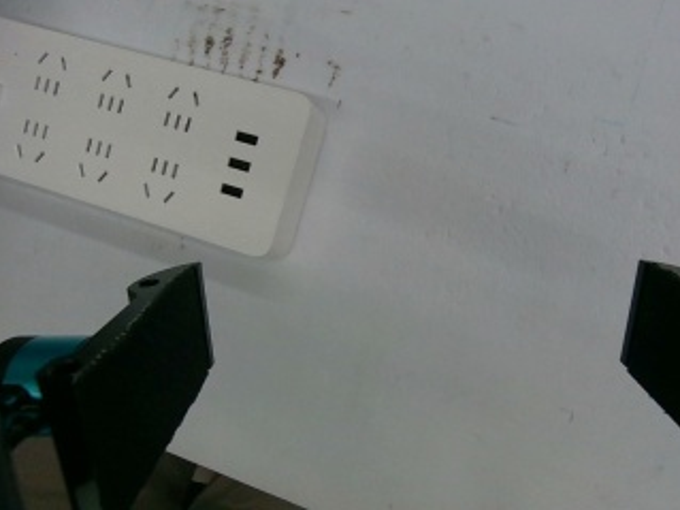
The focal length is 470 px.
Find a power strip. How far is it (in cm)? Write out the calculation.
Position in the image: (131, 126)
Opposite edges: (113, 210), (152, 55)
Apparent size = sqrt((152 - 113)^2 + (210 - 55)^2) = 160 px
Actual size: about 8.6 cm
Depth = focal length * actual size / apparent size = 470 * 8.6 / 160 = 25.3 cm
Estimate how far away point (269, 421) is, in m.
0.265
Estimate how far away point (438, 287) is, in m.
0.248
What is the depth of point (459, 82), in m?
0.246
